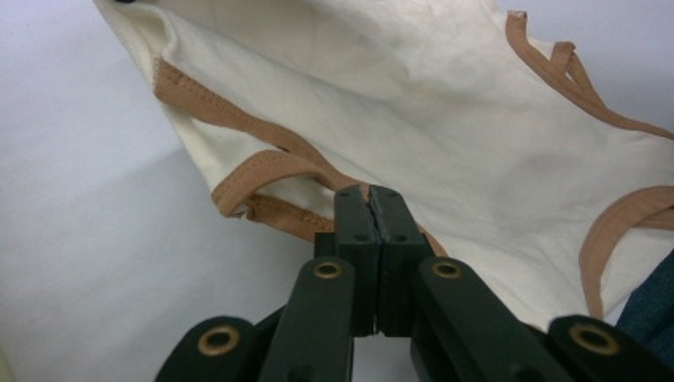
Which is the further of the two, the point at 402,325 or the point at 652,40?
the point at 652,40

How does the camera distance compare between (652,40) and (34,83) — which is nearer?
(34,83)

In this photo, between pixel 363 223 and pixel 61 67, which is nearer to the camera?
pixel 363 223

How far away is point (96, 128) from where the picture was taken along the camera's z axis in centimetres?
18.1

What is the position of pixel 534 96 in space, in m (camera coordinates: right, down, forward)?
(0.139, -0.066, 0.239)

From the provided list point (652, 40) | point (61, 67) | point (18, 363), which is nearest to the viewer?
point (18, 363)

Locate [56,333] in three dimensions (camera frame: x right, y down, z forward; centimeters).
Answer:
(-10.3, 5.2, 12.6)

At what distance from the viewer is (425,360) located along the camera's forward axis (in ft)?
0.229

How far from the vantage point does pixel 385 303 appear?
81 mm

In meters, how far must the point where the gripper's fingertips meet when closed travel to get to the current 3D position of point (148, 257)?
0.097

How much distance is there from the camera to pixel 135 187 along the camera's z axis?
6.45 inches

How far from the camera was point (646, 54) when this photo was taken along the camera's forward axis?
283mm

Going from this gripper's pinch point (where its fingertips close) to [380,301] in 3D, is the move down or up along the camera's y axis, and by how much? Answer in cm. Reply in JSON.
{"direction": "down", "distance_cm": 1.8}

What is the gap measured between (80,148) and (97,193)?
0.102ft

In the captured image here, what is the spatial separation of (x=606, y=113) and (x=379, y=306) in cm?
24.5

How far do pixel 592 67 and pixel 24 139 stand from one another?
0.373 metres

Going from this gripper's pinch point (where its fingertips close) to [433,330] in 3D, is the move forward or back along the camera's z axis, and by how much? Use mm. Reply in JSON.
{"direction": "back", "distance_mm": 45}

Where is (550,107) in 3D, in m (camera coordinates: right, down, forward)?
(0.147, -0.057, 0.234)

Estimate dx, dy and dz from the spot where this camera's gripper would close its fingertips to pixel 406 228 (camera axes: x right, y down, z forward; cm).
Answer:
(0.8, 0.2, -2.7)

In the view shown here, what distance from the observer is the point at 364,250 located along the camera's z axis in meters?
0.079

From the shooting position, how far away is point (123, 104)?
192mm

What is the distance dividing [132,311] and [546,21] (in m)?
0.365

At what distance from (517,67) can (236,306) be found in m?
0.251

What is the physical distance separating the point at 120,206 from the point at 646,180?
0.289m

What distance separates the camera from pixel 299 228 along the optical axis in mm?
129

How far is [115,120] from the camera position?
0.185 metres

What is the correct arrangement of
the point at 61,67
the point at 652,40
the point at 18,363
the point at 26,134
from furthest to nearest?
the point at 652,40, the point at 61,67, the point at 26,134, the point at 18,363
